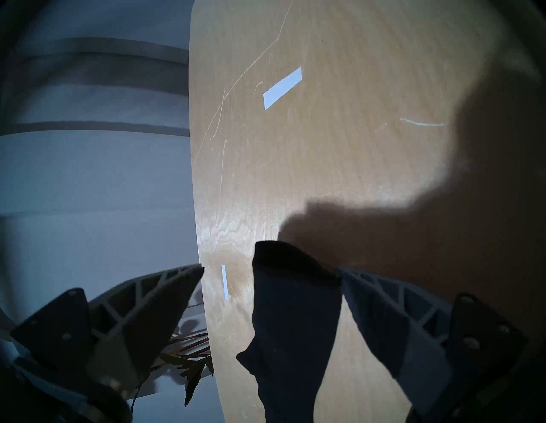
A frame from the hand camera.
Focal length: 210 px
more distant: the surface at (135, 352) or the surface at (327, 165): surface at (327, 165)
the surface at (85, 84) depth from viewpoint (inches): 49.1
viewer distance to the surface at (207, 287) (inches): 12.2
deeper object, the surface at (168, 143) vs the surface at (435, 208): surface at (168, 143)
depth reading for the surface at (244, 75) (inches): 7.5
